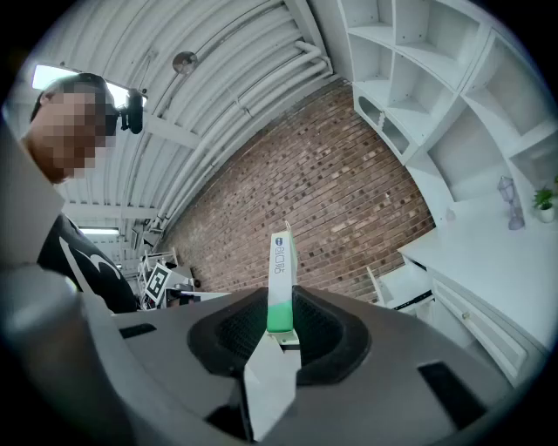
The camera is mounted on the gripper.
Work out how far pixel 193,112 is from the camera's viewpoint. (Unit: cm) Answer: Approximately 113.0 centimeters.
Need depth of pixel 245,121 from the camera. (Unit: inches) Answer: 48.8 inches, roughly.
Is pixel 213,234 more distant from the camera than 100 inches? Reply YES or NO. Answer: NO.
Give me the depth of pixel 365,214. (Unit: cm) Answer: 96.0 centimeters or so.
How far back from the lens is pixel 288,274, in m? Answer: Maybe 0.116 meters.
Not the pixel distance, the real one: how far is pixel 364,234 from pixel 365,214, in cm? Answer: About 16.4 centimeters apart.
